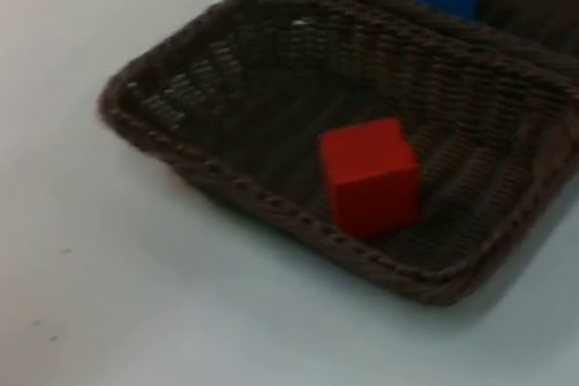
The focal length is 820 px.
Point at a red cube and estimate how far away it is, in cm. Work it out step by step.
Location: (366, 174)
Opposite edges: (358, 124), (384, 231)
Span in pixels = sqrt((384 - 358)**2 + (231 - 124)**2) = 110 px
Physical span ~ 6.8 cm
Depth = focal length * physical span / span in pixels = 820 * 6.8 / 110 = 50.7 cm
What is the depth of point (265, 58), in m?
0.63
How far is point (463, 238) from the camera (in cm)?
50.5
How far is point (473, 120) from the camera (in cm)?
56.0
